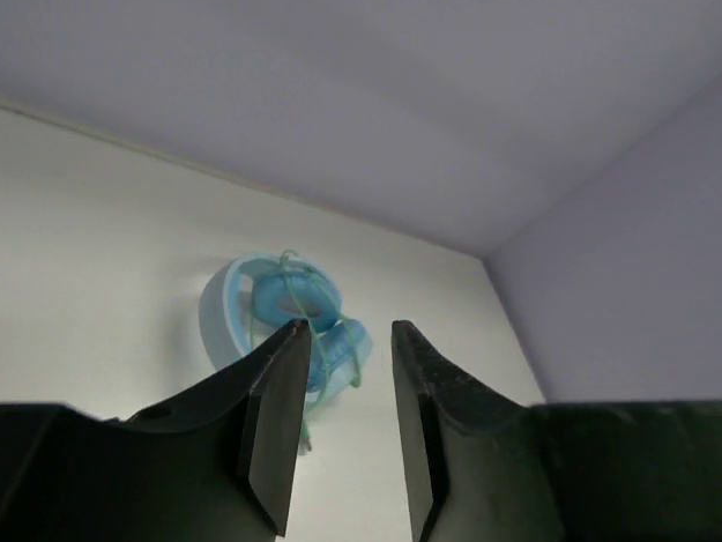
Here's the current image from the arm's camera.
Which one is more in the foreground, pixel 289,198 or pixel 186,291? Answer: Pixel 186,291.
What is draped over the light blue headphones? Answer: A thin green cord
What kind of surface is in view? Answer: A plain white surface
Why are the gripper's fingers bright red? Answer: They aren't; they're black.
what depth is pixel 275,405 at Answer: 10.8 centimetres.
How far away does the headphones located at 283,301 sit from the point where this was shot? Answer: 53.8 centimetres.
